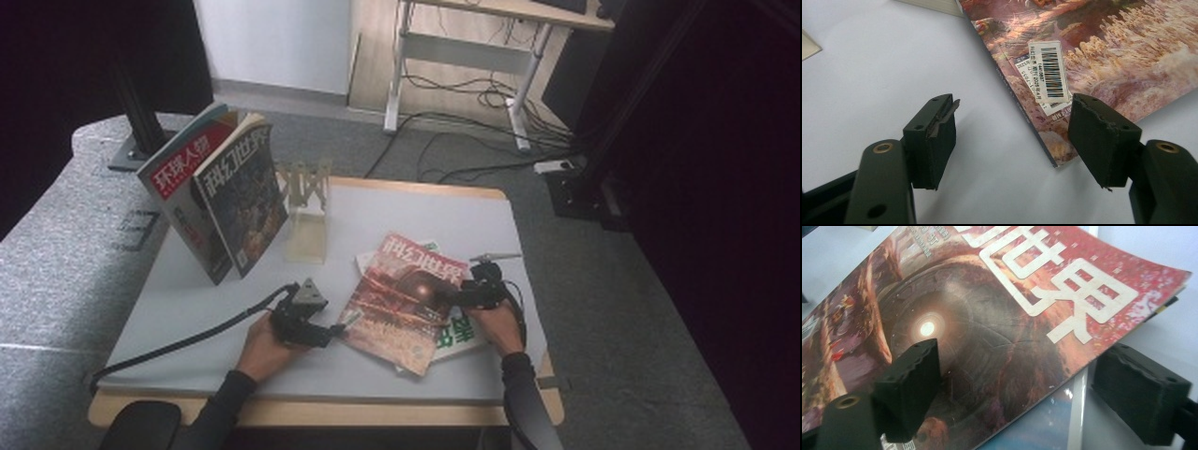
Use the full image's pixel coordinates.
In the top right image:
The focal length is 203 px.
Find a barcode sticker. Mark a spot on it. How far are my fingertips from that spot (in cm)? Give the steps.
Where the fingertips would meet: at (1018, 123), depth ~ 11.2 cm
Barcode sticker: at (1050, 70), depth ~ 10.8 cm
Ahead = object depth - fingertip depth = 10.8 - 11.2 = -0.4 cm
Right of the fingertips ~ 1.7 cm
Down from the fingertips ~ -2.9 cm
Straight-line distance = sqrt(ahead**2 + right**2 + down**2) = sqrt((-0.4)**2 + 1.7**2 + (-2.9)**2) = 3.4 cm
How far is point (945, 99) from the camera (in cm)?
8.7
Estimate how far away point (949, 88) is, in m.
0.124
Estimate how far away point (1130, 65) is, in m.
0.109
